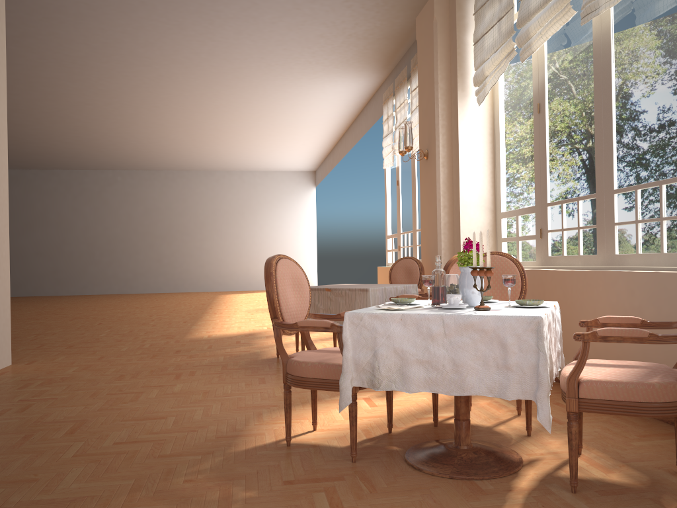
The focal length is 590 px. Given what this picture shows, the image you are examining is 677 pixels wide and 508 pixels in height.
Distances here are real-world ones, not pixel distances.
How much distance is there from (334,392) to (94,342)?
13.3ft

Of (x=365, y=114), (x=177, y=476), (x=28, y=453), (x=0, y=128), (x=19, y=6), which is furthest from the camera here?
(x=365, y=114)

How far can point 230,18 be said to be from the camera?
7421 mm

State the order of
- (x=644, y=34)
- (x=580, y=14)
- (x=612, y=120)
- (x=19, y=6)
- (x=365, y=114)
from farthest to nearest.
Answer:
(x=365, y=114), (x=19, y=6), (x=580, y=14), (x=612, y=120), (x=644, y=34)

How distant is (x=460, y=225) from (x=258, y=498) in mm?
3760

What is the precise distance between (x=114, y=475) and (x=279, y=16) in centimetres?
635

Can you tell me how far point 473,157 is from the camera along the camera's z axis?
5.48 meters

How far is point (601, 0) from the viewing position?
354 centimetres

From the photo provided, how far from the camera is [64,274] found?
1865cm

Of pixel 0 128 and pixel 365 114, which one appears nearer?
pixel 0 128

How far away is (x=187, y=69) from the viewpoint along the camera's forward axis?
9.35 meters

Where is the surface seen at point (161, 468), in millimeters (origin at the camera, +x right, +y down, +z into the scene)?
(-770, 903, 2552)

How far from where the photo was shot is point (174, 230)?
63.0ft

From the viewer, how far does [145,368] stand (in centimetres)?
508

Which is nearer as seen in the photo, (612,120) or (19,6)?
(612,120)

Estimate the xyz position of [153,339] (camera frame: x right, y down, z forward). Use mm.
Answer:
(-2226, 942, 7037)

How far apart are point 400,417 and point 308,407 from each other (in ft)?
1.96

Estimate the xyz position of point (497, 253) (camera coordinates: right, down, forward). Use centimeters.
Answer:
(94, -4, 345)

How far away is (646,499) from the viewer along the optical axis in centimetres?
214

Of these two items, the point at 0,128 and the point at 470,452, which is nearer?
the point at 470,452

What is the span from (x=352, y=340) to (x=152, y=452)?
3.81 feet

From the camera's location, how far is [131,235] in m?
19.0

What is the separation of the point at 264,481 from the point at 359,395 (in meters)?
1.56
